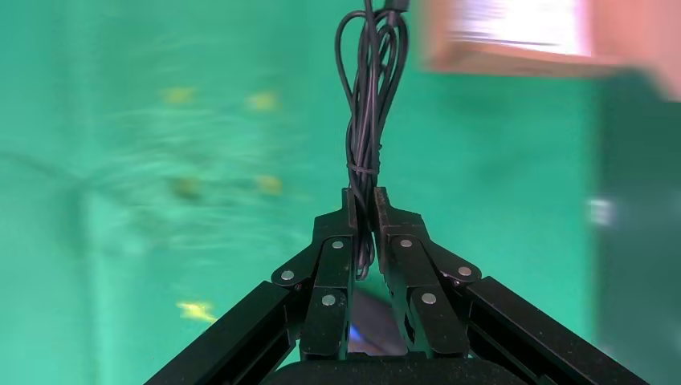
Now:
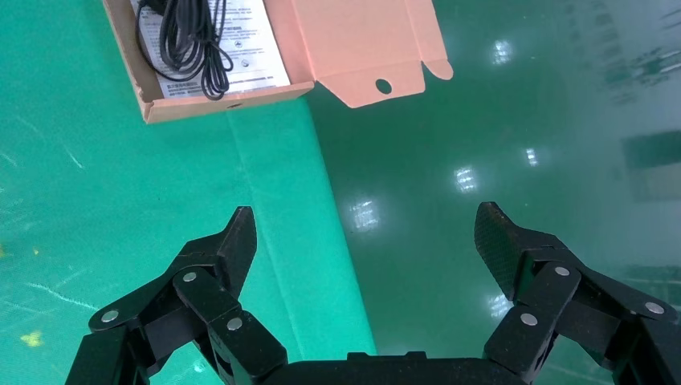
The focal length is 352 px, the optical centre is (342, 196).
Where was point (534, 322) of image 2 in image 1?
on the gripper
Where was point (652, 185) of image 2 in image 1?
out of view
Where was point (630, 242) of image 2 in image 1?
out of view
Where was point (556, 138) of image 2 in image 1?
out of view
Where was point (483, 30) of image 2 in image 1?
out of view
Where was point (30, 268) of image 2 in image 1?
[243, 229]
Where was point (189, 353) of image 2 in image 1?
hidden
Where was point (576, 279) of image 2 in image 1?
on the gripper
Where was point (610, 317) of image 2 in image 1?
on the gripper
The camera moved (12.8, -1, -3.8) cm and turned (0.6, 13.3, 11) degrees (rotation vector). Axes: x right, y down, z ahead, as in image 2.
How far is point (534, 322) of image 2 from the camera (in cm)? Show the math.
Match in image 1: it moves with the camera, so can't triangulate
Depth by eye ≈ 7.9 cm
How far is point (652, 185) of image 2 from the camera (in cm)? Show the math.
Match in image 1: out of view, so can't triangulate
Depth by eye ≈ 77.9 cm
